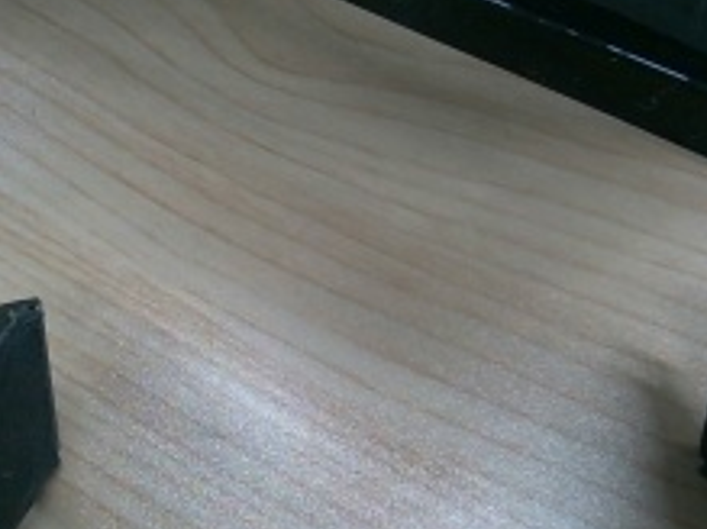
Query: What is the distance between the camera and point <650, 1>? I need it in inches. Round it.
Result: About 5 inches.
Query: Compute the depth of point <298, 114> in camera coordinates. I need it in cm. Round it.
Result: About 13 centimeters.
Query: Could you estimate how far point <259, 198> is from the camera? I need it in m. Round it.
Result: About 0.12 meters.
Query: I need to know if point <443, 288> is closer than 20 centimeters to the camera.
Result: Yes.
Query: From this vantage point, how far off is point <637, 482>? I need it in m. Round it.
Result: About 0.10 meters.
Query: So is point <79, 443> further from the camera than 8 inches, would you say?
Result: No.
